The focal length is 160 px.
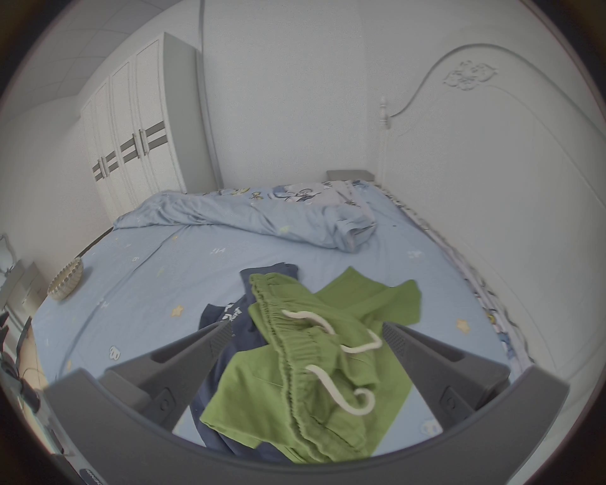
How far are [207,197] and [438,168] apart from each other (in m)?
0.991

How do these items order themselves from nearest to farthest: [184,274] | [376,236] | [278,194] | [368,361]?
[368,361]
[184,274]
[376,236]
[278,194]

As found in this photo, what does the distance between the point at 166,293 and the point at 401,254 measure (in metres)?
0.654

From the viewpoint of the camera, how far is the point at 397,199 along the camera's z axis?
77.8 centimetres

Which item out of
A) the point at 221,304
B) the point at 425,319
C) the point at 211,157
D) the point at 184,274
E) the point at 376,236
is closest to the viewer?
the point at 425,319

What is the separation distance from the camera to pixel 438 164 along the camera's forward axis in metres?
0.452

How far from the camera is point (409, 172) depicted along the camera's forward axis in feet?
2.160

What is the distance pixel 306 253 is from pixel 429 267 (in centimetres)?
34.2

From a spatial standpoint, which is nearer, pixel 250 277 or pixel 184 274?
pixel 250 277

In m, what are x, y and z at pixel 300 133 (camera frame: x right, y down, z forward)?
(-0.012, -1.025, 1.356)

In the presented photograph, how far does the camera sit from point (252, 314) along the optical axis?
0.814ft

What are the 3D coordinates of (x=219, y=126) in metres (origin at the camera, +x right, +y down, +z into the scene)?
(-0.829, -1.162, 1.315)

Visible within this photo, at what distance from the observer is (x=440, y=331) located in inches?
9.05

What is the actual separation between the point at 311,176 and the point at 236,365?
162.8 cm

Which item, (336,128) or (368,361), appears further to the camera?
(336,128)

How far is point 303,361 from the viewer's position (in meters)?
0.127

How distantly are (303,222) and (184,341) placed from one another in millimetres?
441

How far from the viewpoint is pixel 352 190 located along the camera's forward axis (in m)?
0.847

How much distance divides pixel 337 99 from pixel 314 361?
1.762 metres

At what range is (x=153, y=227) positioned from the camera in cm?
73.4

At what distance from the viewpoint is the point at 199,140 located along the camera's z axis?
4.145ft

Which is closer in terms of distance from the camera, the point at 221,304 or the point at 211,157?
the point at 221,304

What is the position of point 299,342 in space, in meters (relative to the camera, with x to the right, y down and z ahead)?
(-0.003, 0.094, 0.141)
